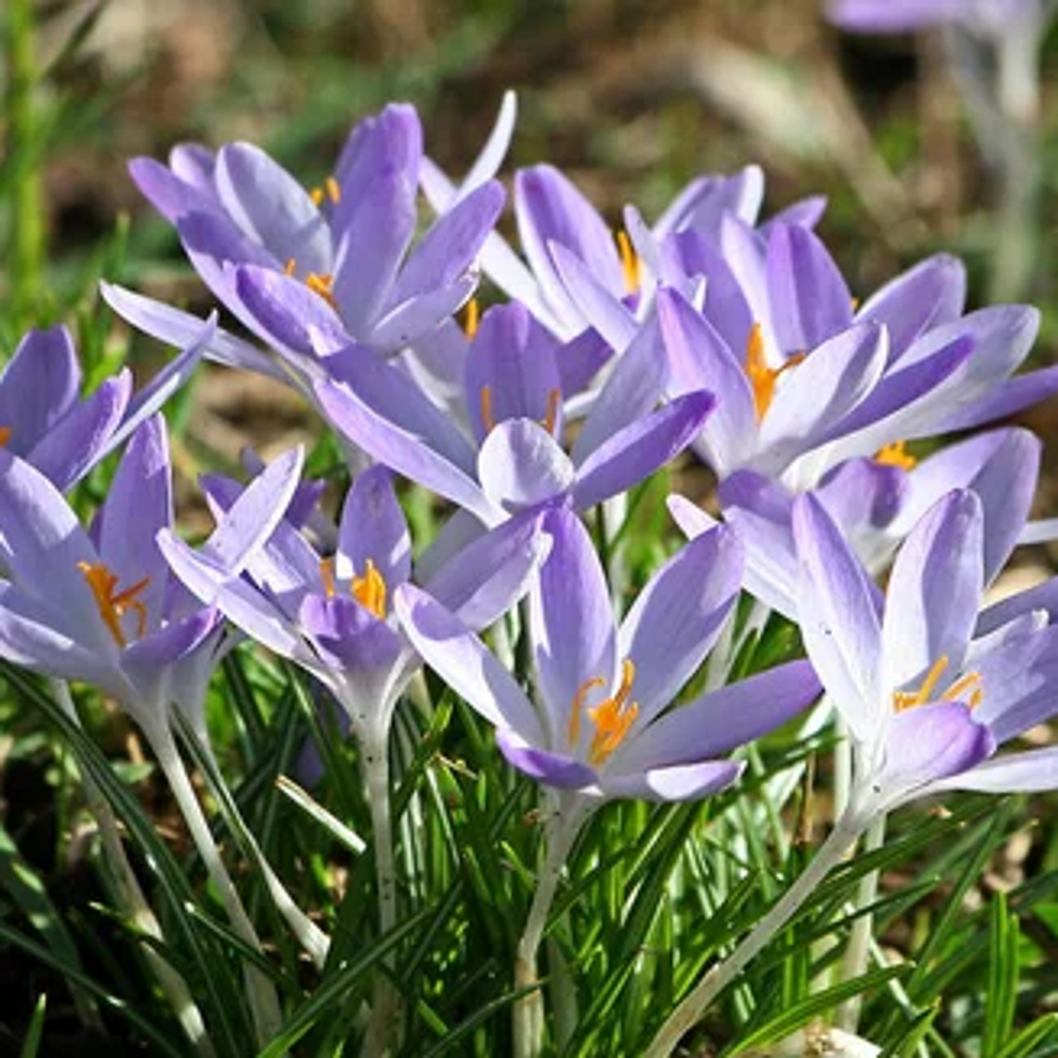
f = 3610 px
What is the Euclidean distance between the flower stem @ (241,930) and the cluster of crocus flowers @ (525,512)? Answer in inches. Roughly is fine. Leave out the unit.

3

Camera-to-purple petal @ (839,619) range? Answer in inches. Roughly is fine. Leave out the unit.

18

Length of the straight line joining the surface at (1004,664) and the purple petal @ (839,619)? Answer in inches. Roughly is fine. Leave out the unit.

1

What is the depth value of the cluster of crocus flowers @ (525,512)? Answer in inches. Roughly is fine. Leave out the unit.

18

What's the straight distance from the surface at (862,619) over to the surface at (37,399)? Answer in inches. Roughly is fine. Leave out the unit.

5

